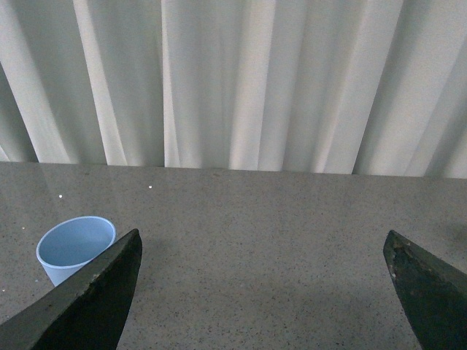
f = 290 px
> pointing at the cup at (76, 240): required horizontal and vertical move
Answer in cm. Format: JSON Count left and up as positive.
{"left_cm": 20.5, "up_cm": -17.9}
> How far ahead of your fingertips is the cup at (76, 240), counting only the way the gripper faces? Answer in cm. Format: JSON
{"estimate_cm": 19.9}
